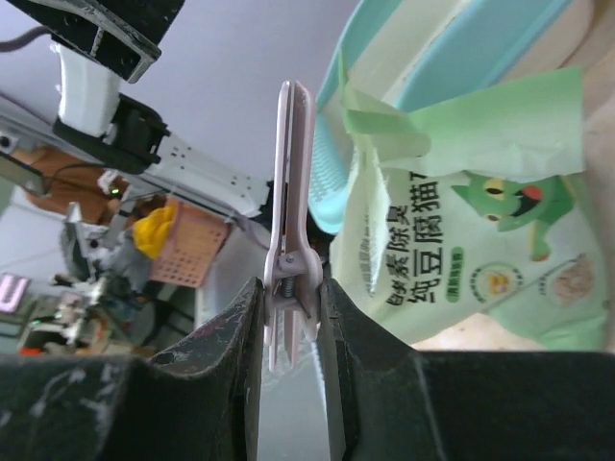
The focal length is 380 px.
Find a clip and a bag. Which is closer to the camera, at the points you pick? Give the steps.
Clip: pixel (293, 266), depth ~ 14.3 cm
Bag: pixel (468, 220), depth ~ 32.7 cm
Comparison: 14.3 < 32.7
Closer to the camera: clip
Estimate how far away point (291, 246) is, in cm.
14.5
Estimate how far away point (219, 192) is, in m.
0.616
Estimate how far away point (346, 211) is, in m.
0.348
